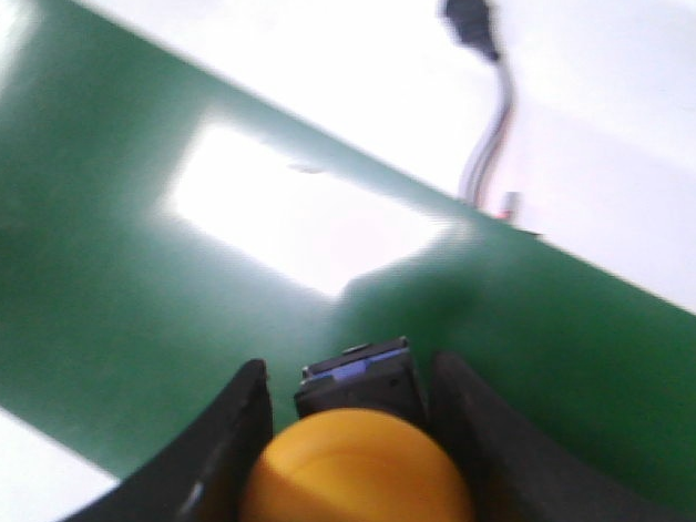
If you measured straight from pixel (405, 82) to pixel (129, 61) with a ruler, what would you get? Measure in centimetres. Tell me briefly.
From pixel (405, 82) to pixel (129, 61) it is 13.4 cm.
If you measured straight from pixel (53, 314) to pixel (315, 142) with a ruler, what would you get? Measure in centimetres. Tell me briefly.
From pixel (53, 314) to pixel (315, 142) it is 12.2 cm.
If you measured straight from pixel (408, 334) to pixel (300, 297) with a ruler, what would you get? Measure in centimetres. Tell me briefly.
From pixel (408, 334) to pixel (300, 297) it is 4.3 cm.
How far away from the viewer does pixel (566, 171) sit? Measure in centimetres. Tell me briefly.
The camera sees pixel (566, 171) at a depth of 27.4 cm.
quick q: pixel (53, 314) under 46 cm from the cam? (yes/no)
yes
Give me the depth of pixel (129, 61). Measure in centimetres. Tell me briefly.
The distance between the lens and pixel (129, 61) is 22.1 cm.
